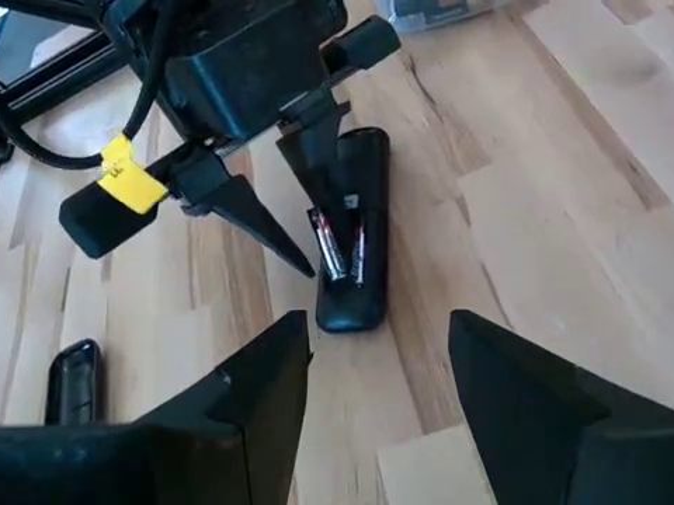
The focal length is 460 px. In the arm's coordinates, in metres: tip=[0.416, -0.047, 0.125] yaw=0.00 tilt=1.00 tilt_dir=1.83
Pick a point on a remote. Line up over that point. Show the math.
Remote: at (353, 226)
Where the gripper would land: (465, 437)
Gap right in the picture ≈ -0.044 m
Gap up in the picture ≈ 0.115 m
Picture right, in the arm's axes = (cos(yaw), sin(yaw)) = (cos(0.00), sin(0.00)) = (1.000, 0.000)
Picture up, in the arm's axes = (-sin(yaw), cos(yaw)) = (0.000, 1.000)
Move = gap right × picture right + gap up × picture up = -0.044 × (1.000, 0.000) + 0.115 × (0.000, 1.000) = (-0.044, 0.115) m
Goal = tip + move = (0.416, -0.047) + (-0.044, 0.115) = (0.372, 0.068) m
Distance to move = √((-0.044)² + 0.115²) = 0.123 m
Lined up already (within 0.02 m)? 0.123 ≥ 0.02, so no
